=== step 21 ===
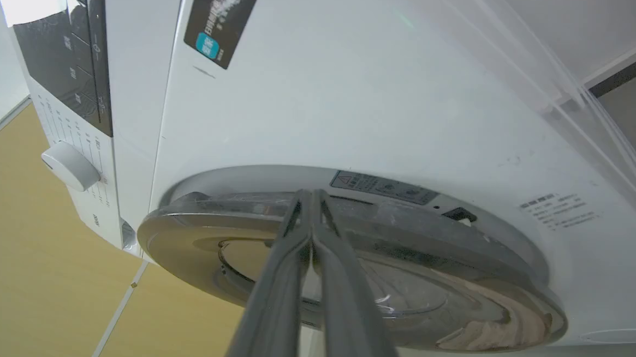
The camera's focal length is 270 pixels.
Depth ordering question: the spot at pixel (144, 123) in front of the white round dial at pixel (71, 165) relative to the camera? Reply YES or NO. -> YES
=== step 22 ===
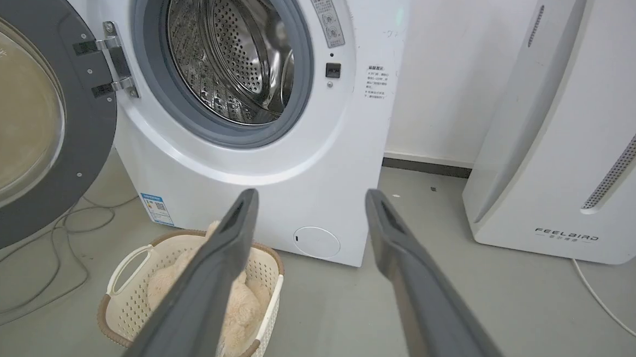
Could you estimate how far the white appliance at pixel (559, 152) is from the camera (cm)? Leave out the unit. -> 54.1
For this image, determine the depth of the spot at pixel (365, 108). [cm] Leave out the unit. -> 42.1
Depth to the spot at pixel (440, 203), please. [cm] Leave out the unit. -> 90.2
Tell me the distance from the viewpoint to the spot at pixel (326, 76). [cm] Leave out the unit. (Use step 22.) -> 42.4
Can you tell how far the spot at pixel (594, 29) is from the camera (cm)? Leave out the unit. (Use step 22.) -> 41.8
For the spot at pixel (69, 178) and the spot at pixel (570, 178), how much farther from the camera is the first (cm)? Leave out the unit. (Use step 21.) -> 13.2
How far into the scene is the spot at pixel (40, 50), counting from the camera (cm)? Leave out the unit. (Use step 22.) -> 37.1
